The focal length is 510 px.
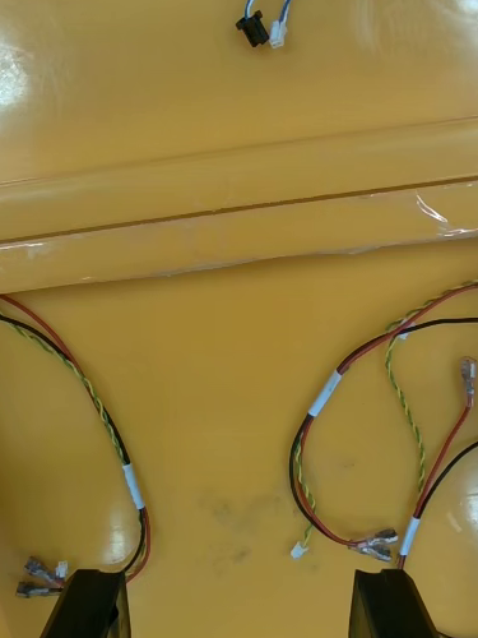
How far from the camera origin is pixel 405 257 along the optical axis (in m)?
0.217

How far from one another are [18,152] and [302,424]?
0.171 meters

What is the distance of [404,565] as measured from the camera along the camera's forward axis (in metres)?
0.260

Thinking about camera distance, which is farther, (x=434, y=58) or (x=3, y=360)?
(x=3, y=360)

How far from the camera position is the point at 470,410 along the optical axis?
0.235m

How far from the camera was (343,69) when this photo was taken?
197 mm

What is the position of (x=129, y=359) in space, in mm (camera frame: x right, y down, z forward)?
(-50, 19, 231)

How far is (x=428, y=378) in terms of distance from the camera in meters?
0.231

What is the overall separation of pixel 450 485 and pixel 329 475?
2.41 inches

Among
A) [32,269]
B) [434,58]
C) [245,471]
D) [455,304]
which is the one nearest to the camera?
[32,269]

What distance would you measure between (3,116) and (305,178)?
0.438ft

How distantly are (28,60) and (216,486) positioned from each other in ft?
0.666

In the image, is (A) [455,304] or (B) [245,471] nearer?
(A) [455,304]

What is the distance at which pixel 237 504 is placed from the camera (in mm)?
250

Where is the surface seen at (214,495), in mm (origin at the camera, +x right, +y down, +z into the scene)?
(-12, 89, 249)

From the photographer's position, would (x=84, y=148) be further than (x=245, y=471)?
No

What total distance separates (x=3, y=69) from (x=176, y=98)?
6.8cm

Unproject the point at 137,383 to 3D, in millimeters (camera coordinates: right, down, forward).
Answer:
(-47, 30, 234)

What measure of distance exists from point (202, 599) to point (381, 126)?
0.819 ft

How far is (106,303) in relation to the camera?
22.4 cm

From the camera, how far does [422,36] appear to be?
0.194m

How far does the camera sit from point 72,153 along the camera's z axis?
0.207 metres

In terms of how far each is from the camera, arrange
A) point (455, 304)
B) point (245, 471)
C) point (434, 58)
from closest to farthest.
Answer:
1. point (434, 58)
2. point (455, 304)
3. point (245, 471)
